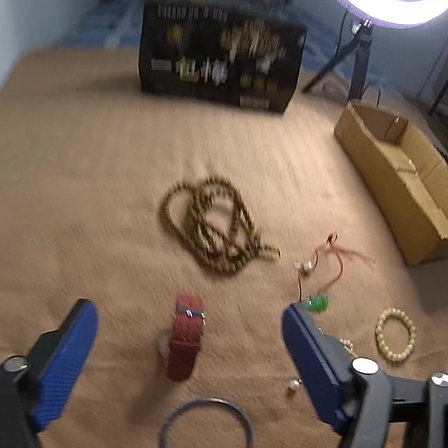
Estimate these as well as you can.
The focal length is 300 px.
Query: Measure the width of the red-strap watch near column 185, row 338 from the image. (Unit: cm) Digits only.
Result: 2.0
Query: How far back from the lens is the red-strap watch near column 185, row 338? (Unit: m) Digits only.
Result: 0.175
